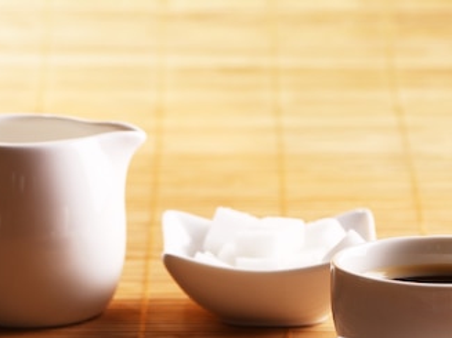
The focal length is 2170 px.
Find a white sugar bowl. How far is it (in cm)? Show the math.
Position in the image: (259, 264)
Endpoints: (165, 264), (375, 236)
Apparent size = sqrt((375 - 165)^2 + (264 - 236)^2) = 212 px
Actual size ≈ 9.8 cm
Depth = focal length * actual size / apparent size = 2170 * 9.8 / 212 = 100.3 cm
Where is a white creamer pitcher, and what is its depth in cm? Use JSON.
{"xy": [20, 217], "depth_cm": 99.4}
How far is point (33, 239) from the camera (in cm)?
99.8
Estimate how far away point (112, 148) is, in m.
1.02
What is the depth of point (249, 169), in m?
1.32
